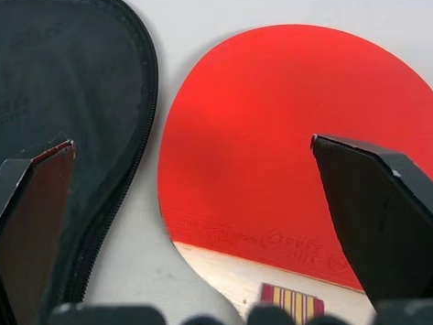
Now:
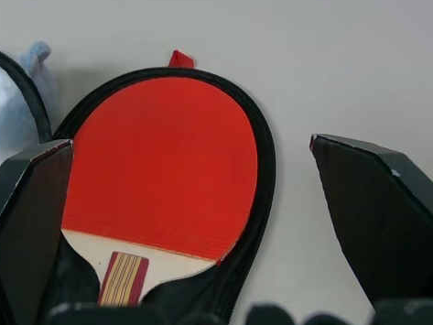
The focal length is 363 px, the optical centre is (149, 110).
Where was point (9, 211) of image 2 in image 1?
on the gripper
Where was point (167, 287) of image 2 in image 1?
hidden
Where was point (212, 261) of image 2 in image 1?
hidden
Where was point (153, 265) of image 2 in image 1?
out of view
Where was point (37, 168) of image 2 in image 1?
on the gripper
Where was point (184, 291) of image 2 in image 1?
hidden
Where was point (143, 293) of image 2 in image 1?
out of view
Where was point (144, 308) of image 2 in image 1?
on the gripper
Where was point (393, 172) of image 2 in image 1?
on the gripper
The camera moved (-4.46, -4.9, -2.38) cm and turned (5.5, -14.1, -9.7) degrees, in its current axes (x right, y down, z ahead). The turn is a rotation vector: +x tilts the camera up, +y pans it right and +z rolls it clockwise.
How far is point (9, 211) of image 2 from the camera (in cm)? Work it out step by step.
Match in image 1: it moves with the camera, so can't triangulate
Estimated depth ≈ 6.4 cm
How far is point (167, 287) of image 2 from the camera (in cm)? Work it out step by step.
Match in image 1: hidden, so can't triangulate
Estimated depth ≈ 21.8 cm
